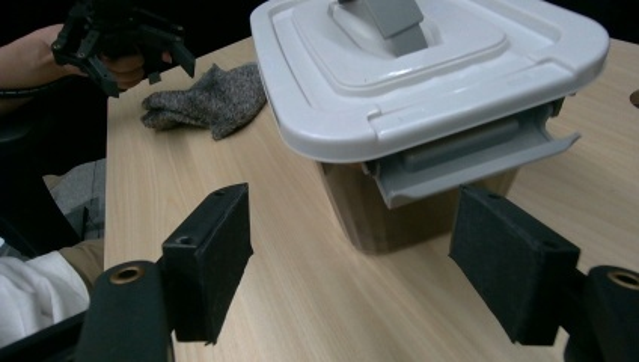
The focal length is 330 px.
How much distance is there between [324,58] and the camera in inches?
7.82

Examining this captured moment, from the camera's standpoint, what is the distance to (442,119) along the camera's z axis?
142mm

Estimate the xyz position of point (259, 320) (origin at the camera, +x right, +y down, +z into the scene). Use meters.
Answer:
(-0.042, 0.099, 0.232)

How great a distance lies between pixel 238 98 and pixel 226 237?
377mm

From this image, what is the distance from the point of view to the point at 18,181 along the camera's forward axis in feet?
1.560

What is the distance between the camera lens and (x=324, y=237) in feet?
0.888

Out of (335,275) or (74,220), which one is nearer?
(335,275)

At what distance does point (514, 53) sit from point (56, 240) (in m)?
0.689

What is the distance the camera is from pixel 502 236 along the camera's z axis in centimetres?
7.7

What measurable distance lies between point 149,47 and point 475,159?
0.412 metres

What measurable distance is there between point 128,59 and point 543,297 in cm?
48.1

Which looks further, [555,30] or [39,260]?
[39,260]

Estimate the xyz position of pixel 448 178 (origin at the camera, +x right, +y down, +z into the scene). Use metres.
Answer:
(0.057, -0.001, 0.145)

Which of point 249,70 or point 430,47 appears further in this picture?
point 249,70

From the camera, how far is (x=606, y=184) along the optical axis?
0.821 ft

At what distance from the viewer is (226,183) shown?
34.4cm

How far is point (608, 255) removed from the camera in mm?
214

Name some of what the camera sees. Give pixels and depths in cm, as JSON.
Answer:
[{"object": "grey side latch", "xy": [466, 154], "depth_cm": 15.9}]
